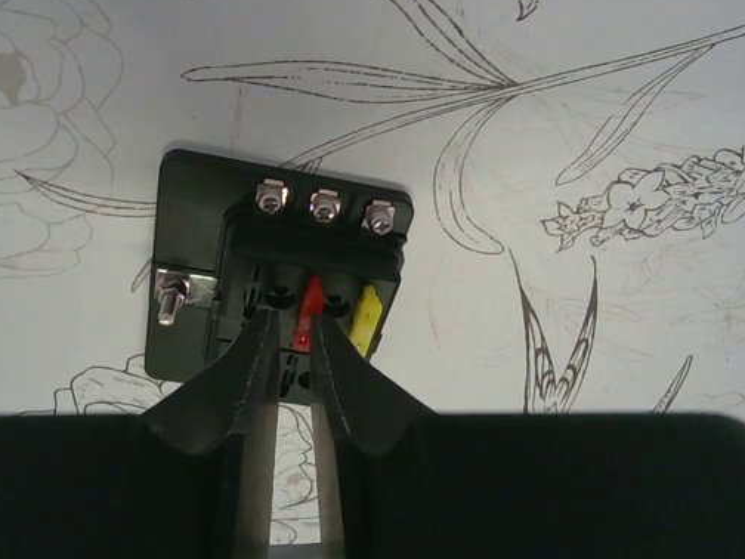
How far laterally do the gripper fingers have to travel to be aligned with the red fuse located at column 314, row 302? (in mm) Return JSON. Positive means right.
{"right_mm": 10}
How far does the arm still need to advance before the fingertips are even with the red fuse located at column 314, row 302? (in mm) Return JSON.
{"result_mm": 7}
